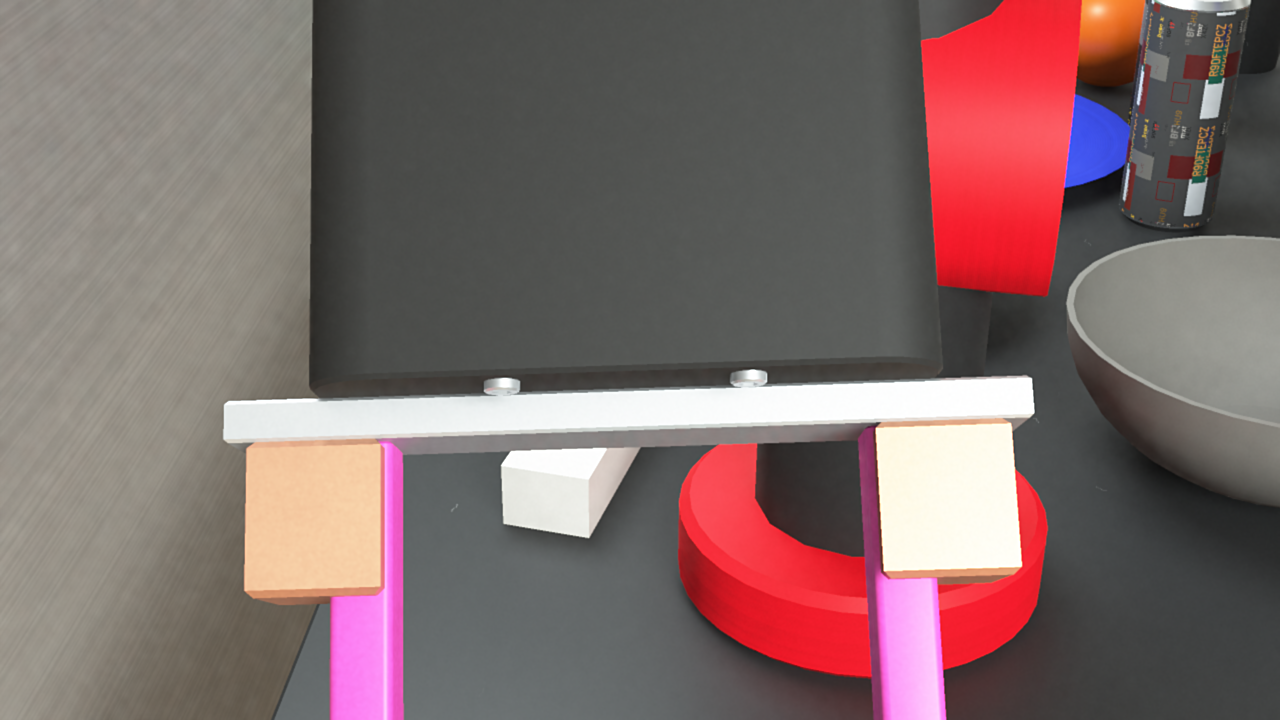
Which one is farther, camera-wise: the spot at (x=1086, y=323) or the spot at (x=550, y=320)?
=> The spot at (x=1086, y=323).
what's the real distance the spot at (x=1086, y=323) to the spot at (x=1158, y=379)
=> Approximately 0.05 m.
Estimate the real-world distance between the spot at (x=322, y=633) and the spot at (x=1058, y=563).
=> Approximately 0.29 m.
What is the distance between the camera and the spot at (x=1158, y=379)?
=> Approximately 0.79 m.
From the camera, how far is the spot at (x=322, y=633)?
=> Approximately 0.64 m.
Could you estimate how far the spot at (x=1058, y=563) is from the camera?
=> Approximately 0.68 m.
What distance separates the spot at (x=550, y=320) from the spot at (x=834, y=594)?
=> Approximately 0.39 m.
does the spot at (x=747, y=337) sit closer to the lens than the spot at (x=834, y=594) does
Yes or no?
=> Yes.
